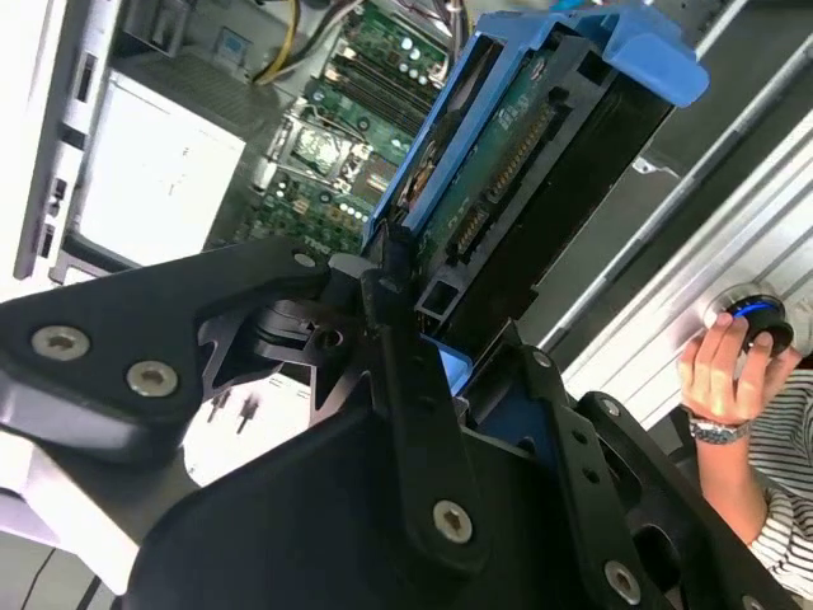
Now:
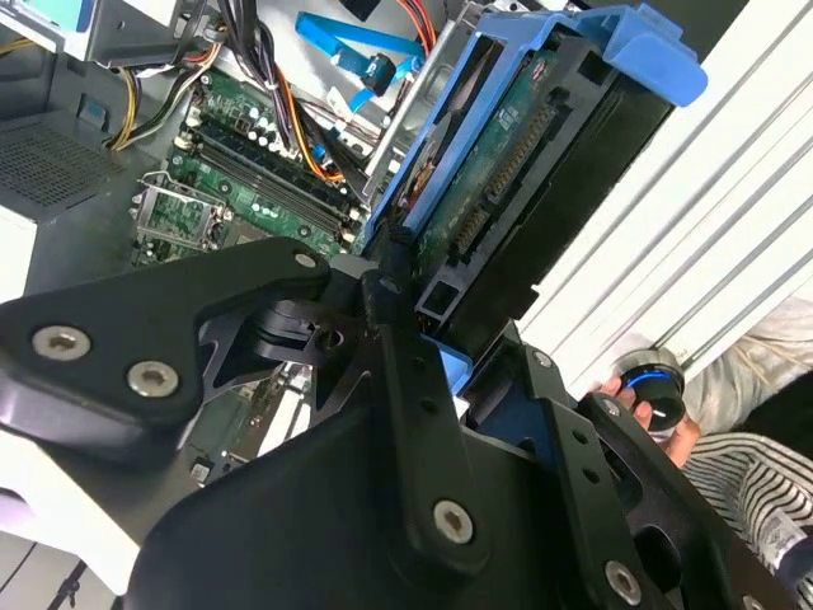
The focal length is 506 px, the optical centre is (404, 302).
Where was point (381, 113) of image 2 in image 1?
hidden
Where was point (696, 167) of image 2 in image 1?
out of view
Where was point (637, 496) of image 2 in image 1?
on the gripper
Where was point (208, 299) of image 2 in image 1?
on the gripper
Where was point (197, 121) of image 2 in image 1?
[352, 52]
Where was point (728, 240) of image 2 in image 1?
out of view
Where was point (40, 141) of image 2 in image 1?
[202, 69]
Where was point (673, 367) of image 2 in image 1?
[775, 297]
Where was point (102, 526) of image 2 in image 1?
on the gripper
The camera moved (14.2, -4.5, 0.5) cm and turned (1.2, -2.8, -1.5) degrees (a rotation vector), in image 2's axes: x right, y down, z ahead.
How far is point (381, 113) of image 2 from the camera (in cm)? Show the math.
Same point in image 1: hidden, so can't triangulate
Depth ≈ 33.9 cm
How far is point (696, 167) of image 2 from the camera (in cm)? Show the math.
Same point in image 1: out of view, so can't triangulate
Depth ≈ 40.9 cm
